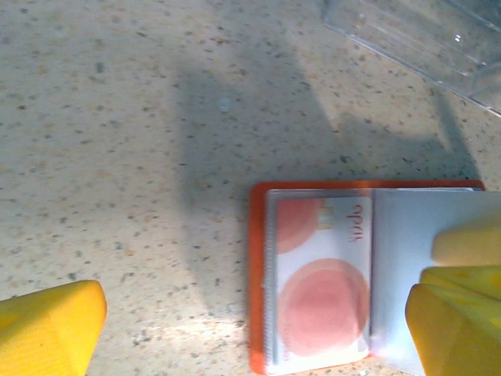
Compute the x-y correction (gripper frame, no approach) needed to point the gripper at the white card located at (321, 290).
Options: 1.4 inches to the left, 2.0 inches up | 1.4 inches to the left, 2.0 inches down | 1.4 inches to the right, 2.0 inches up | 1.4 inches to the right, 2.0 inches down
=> 1.4 inches to the right, 2.0 inches down
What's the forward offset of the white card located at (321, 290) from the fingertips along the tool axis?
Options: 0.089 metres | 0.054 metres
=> 0.054 metres
